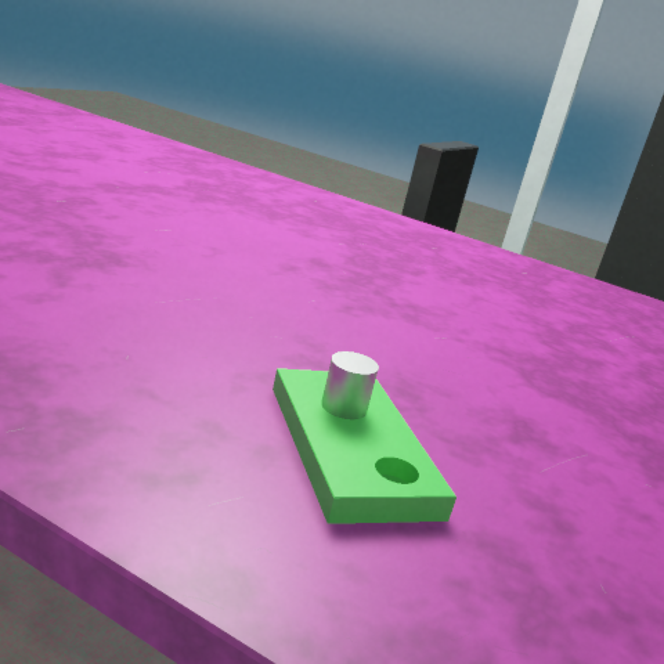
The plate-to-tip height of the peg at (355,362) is 3.0 centimeters.
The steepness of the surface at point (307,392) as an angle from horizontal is 0°.
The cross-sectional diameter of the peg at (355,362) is 2.8 centimeters.
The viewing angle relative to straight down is 68°.
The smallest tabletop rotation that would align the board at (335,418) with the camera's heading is 21°.
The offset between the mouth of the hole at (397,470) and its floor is 1.2 centimeters.
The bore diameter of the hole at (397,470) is 2.4 centimeters.
